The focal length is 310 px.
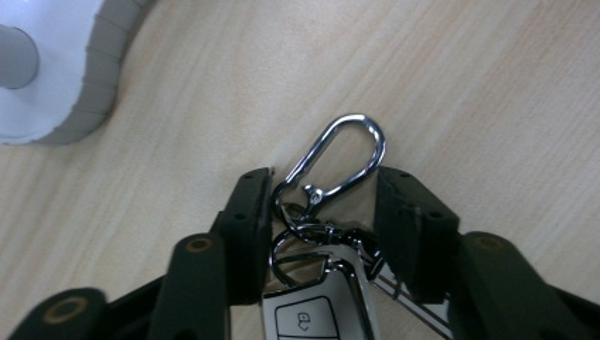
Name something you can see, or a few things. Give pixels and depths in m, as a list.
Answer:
- silver key fob [319, 313]: 0.094 m
- silver carabiner [340, 159]: 0.110 m

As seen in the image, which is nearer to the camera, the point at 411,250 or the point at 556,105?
the point at 411,250

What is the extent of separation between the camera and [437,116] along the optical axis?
10.6cm

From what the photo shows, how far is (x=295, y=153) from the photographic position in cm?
11.1

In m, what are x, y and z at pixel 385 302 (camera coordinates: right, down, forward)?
(0.032, 0.049, 0.114)

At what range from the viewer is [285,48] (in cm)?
10.8

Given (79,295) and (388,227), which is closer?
(79,295)

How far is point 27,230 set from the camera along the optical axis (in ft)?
0.403

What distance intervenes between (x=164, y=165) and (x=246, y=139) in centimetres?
3.3

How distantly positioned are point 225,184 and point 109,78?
0.056m

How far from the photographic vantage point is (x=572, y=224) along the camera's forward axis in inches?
4.18

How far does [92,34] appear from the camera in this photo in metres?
0.099

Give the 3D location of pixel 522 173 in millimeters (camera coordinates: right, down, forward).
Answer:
(77, 1, 106)

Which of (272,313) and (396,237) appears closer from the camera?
(396,237)

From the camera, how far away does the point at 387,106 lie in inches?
4.22

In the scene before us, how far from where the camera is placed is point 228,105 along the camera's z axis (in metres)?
0.111

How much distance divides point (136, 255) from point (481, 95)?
140 mm

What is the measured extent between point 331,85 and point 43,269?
136 millimetres
